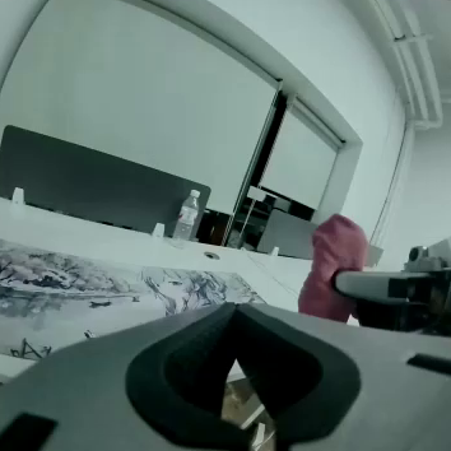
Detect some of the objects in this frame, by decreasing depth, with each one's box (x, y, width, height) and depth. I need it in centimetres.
- white roller blind: [261, 102, 79, 107]; 137.4 cm
- dark gray desk divider: [257, 209, 126, 57]; 110.7 cm
- clear plastic water bottle: [173, 190, 27, 51]; 69.1 cm

